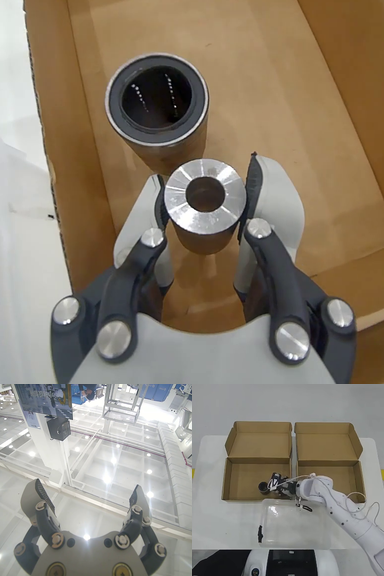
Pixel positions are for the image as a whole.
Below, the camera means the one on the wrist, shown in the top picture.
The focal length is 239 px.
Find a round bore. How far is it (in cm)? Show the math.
Location: (204, 221)
Edges: (172, 220), (244, 188)
Size in the image = √((244 − 172)² + (220 − 188)²) = 79 px
Physical size ≈ 3.6 cm
Distance = focal length × physical size / size in the image = 239 × 3.6 / 79 = 10.9 cm
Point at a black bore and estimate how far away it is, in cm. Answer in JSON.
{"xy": [157, 110], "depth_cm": 14.2}
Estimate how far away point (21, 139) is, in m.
0.185
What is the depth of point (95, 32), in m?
0.197
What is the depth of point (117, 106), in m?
0.115
